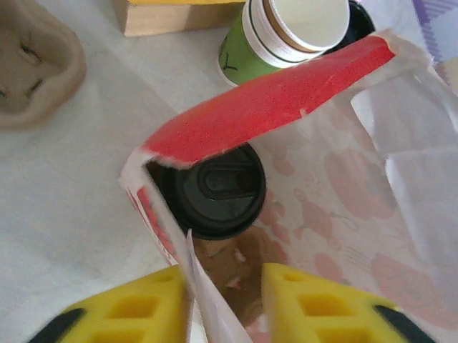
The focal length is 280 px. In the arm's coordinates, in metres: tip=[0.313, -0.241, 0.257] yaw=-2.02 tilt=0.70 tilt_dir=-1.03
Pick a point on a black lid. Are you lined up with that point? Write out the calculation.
Black lid: pixel (218, 189)
Spot straight below the gripper: (135, 227)
Gap right in the picture ≈ 0.042 m
Gap up in the picture ≈ 0.036 m
Picture right, in the arm's axes = (cos(yaw), sin(yaw)) = (cos(-2.02), sin(-2.02)) = (-0.434, -0.901)
Picture up, in the arm's axes = (-sin(yaw), cos(yaw)) = (0.901, -0.434)
Move = gap right × picture right + gap up × picture up = 0.042 × (-0.434, -0.901) + 0.036 × (0.901, -0.434) = (0.014, -0.053) m
Goal = tip + move = (0.313, -0.241) + (0.014, -0.053) = (0.327, -0.294) m
Distance to move = √(0.014² + (-0.053)²) = 0.055 m
Lined up (within 0.02 m)? 0.055 ≥ 0.02, so no
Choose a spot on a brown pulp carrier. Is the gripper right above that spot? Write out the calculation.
Brown pulp carrier: pixel (32, 68)
Spot straight below the gripper: (135, 227)
Gap right in the picture ≈ -0.100 m
Gap up in the picture ≈ 0.152 m
Picture right, in the arm's axes = (cos(yaw), sin(yaw)) = (cos(-2.02), sin(-2.02)) = (-0.434, -0.901)
Picture up, in the arm's axes = (-sin(yaw), cos(yaw)) = (0.901, -0.434)
Move = gap right × picture right + gap up × picture up = -0.100 × (-0.434, -0.901) + 0.152 × (0.901, -0.434) = (0.180, 0.024) m
Goal = tip + move = (0.313, -0.241) + (0.180, 0.024) = (0.493, -0.217) m
Distance to move = √(0.180² + 0.024²) = 0.182 m
Lined up (within 0.02 m)? 0.182 ≥ 0.02, so no
